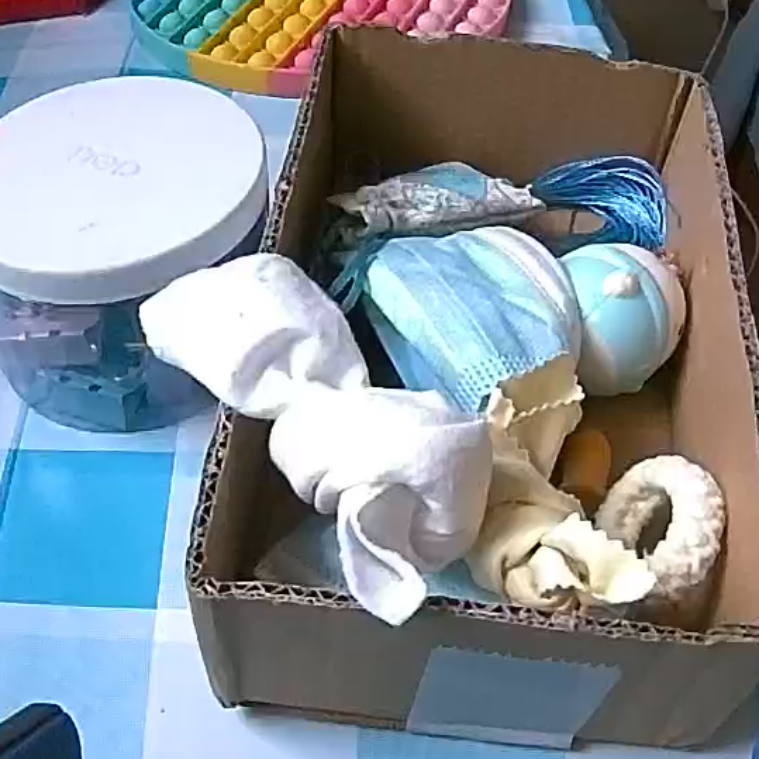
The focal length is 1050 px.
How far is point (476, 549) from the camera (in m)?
0.23
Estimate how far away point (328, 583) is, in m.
0.26
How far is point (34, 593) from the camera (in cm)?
27.8
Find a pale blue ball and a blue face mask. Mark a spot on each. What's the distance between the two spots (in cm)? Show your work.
Pale blue ball: at (632, 317), depth ≈ 29.8 cm
Blue face mask: at (471, 317), depth ≈ 27.9 cm
Offset across the image ≈ 4.8 cm
Depth offset = 29.8 − 27.9 = 1.9 cm
Straight-line distance = √(offset across the image² + depth offset²) = √(4.8² + 1.9²) = 5.2 cm
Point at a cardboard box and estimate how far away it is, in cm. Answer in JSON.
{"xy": [654, 683], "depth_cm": 22.7}
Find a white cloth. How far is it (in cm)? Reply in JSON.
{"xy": [314, 387], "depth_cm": 23.5}
